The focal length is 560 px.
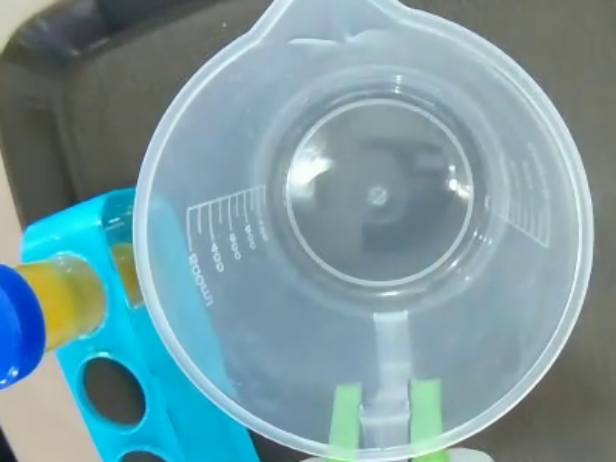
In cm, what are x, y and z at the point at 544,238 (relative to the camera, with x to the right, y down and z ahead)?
(5.6, 0.1, 12.5)

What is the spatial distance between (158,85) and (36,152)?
2.43 inches

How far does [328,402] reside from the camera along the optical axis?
0.128 metres

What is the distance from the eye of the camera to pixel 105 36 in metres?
0.229

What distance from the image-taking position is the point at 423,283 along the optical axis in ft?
0.669

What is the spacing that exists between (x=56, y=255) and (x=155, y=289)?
85 mm

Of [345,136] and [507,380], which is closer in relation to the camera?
[507,380]

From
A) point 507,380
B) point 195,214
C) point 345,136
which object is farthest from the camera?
point 345,136

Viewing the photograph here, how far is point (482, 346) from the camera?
0.134m

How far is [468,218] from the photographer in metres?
0.199

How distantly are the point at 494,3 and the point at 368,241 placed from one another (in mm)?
108

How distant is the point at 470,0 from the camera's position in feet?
0.673

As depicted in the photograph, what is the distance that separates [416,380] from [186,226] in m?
0.069

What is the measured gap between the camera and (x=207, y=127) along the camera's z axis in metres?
0.119

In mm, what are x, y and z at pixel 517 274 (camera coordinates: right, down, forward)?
(55, 11, 140)

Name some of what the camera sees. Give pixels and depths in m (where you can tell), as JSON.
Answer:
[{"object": "blue rack", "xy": [150, 424], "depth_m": 0.188}, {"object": "clear beaker", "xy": [365, 206]}]

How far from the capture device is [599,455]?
0.221 meters

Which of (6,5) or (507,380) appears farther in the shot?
(6,5)
